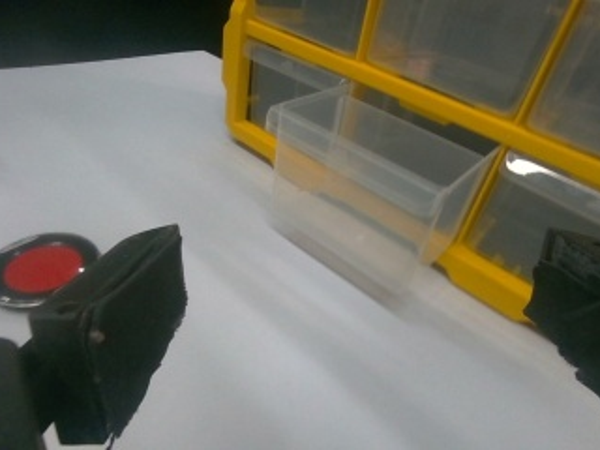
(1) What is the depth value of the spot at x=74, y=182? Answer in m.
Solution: roughly 0.334 m
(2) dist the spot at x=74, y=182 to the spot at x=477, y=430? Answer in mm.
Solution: roughly 334 mm
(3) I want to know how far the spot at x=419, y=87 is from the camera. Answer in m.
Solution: roughly 0.275 m
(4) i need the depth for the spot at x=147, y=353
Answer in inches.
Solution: roughly 3.1 in
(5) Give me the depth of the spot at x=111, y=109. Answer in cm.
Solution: roughly 44.6 cm
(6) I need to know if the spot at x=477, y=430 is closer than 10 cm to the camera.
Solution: nope
